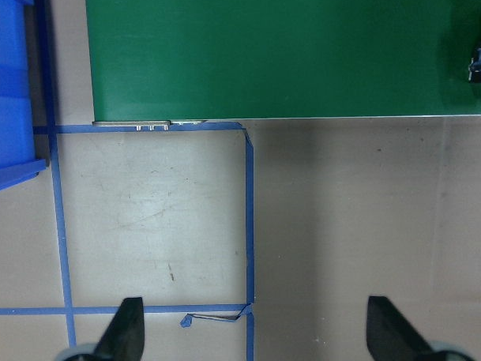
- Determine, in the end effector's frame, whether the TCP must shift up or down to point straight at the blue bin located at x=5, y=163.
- up
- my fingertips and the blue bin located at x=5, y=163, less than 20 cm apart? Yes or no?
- no
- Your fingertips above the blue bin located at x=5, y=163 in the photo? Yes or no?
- no
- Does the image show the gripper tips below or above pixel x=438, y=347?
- above
